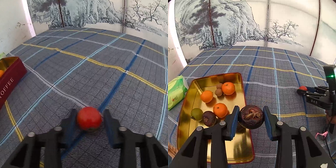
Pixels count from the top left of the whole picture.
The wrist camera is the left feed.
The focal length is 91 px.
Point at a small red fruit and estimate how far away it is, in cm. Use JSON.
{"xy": [89, 119], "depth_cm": 9.9}
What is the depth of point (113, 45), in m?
0.28
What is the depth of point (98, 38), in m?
0.32
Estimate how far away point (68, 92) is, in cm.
15.8
